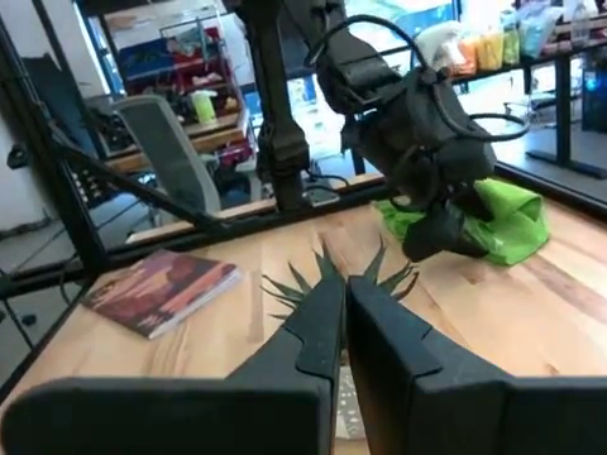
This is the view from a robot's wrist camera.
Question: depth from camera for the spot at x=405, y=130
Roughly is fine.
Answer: approximately 39 centimetres

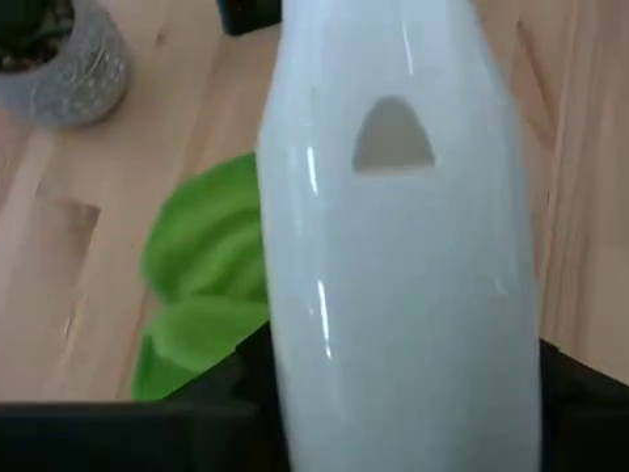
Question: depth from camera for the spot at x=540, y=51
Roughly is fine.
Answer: approximately 33 centimetres

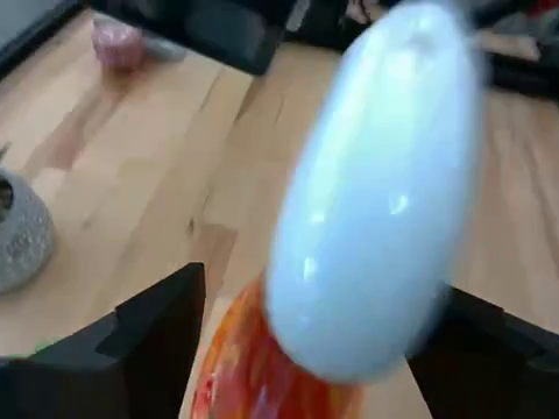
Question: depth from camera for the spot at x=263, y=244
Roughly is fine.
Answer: approximately 37 centimetres

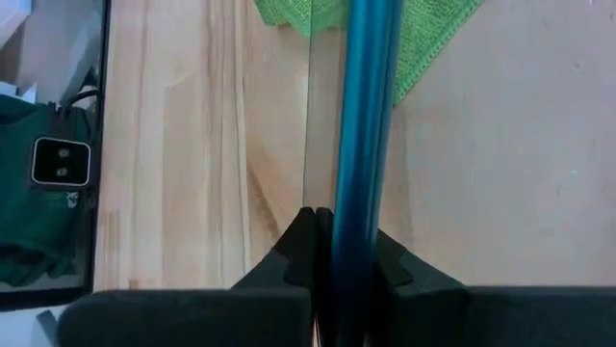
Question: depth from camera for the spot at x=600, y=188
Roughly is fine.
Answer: approximately 11 centimetres

